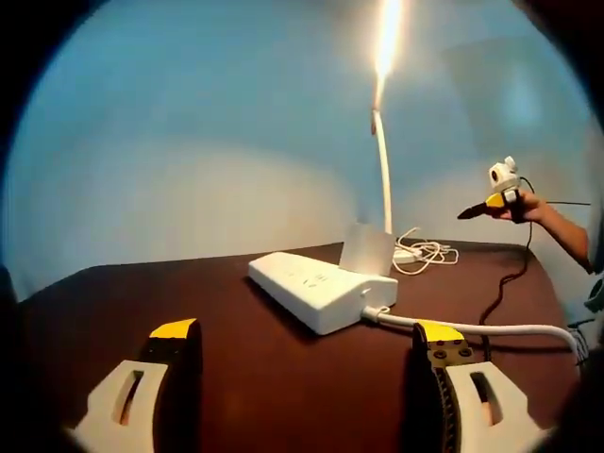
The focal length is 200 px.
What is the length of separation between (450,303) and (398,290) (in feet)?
0.246

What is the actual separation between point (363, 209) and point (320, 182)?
0.257m

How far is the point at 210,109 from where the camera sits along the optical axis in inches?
19.60

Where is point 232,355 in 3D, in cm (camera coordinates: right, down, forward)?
(-5.1, 8.4, 11.1)

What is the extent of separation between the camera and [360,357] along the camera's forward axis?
0.108m

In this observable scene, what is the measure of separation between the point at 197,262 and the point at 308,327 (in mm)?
399

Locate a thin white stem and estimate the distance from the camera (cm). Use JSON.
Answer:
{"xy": [384, 170], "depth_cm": 44.8}

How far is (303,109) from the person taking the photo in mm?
678

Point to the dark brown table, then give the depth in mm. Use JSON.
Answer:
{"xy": [245, 377], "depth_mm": 89}

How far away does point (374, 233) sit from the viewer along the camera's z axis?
8.10 inches

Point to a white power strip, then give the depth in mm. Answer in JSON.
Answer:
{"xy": [321, 288], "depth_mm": 166}

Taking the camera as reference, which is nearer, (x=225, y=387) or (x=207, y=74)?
(x=225, y=387)

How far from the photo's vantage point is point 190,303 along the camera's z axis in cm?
19.2

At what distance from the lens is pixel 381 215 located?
94.2 centimetres

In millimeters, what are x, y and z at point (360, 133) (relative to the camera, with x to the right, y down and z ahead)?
(247, -470, 849)

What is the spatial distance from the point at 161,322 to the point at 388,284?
0.222 m

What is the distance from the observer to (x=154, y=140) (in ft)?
1.356

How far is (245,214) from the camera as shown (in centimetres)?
59.0

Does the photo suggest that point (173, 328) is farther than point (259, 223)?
No

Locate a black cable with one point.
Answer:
(502, 283)

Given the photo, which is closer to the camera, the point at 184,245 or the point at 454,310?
the point at 454,310
